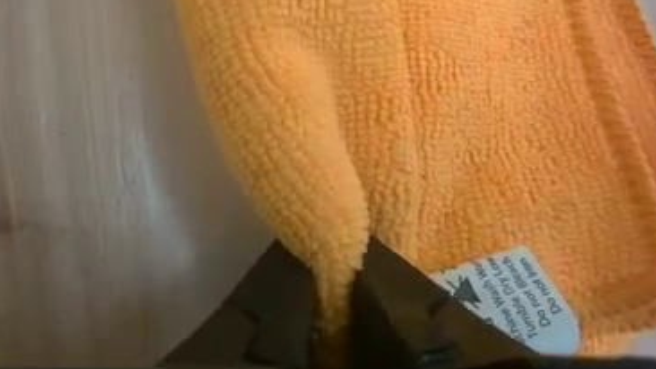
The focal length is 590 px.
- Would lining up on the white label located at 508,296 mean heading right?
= yes
